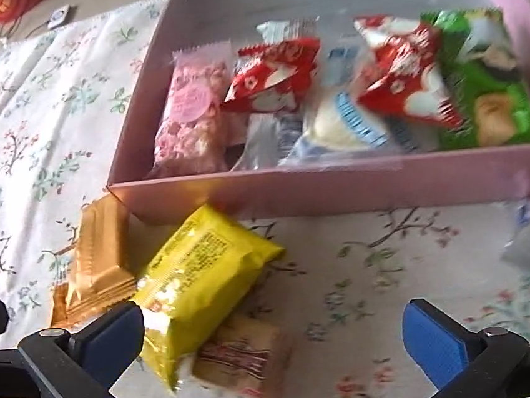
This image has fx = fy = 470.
Input: Which sits in front relative to the camera, the yellow pack at pixel (205, 282) or the pink bar?
Output: Going with the yellow pack.
Input: Which sits in front relative to the camera, the white-and-blue pack at pixel (349, 126) or the floral cloth?
Output: Going with the white-and-blue pack.
Input: Which sits in front relative to the camera, the tan pack at pixel (246, 351) or the orange wafer pack at pixel (102, 257)?
Output: Going with the tan pack.
Input: From this vantage point, how far off is the pink box?
Output: Depth: 23.0 centimetres.
Input: How much distance separates the camera from the green pack at pixel (486, 76)?
Output: The green pack at pixel (486, 76) sits about 21.6 centimetres away.
Input: Say how far the tan pack at pixel (246, 351) is from the green pack at pixel (486, 76).
Output: About 17.8 centimetres apart.
